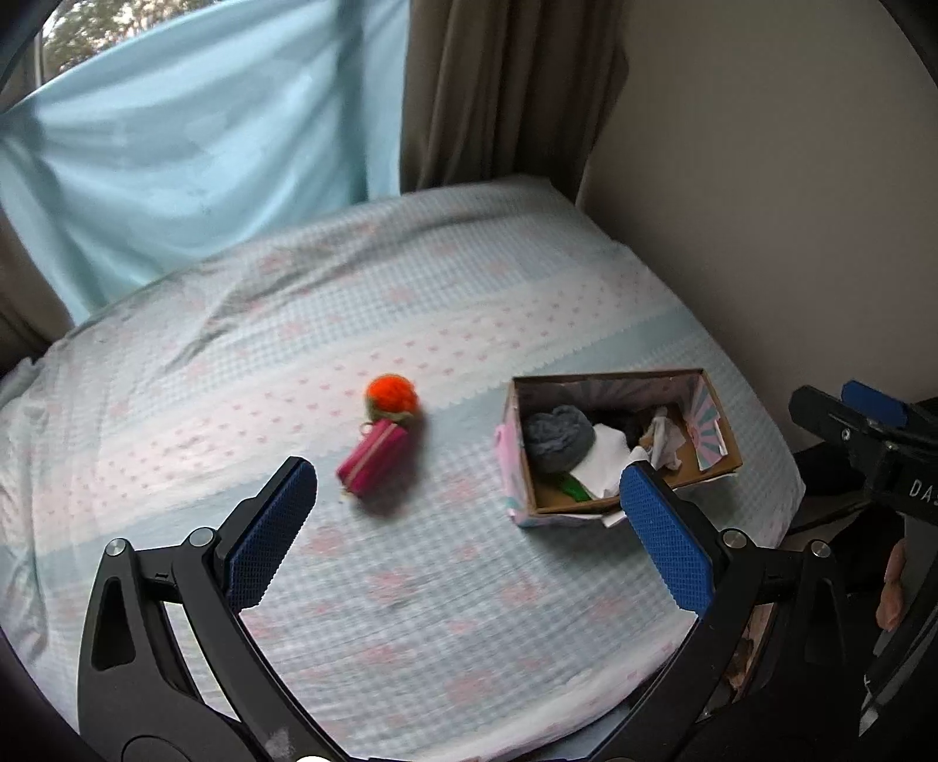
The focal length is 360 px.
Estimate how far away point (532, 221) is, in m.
0.779
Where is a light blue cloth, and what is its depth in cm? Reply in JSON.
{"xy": [242, 120], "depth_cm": 56.9}
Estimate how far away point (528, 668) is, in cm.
31.5
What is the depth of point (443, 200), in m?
0.731
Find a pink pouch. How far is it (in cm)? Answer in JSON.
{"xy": [376, 453], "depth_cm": 41.4}
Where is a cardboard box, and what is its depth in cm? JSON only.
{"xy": [708, 456], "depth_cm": 43.3}
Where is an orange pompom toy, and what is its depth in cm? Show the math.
Location: (388, 395)
Opposite edges: (365, 398), (417, 398)
Apparent size = 417 - 365 = 52 px
Real size ≈ 7.0 cm
Depth = focal length × real size / apparent size = 360 × 7.0 / 52 = 48.5 cm
